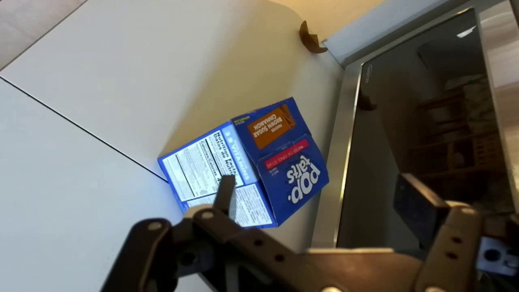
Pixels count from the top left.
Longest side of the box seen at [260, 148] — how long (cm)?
16.1 centimetres.
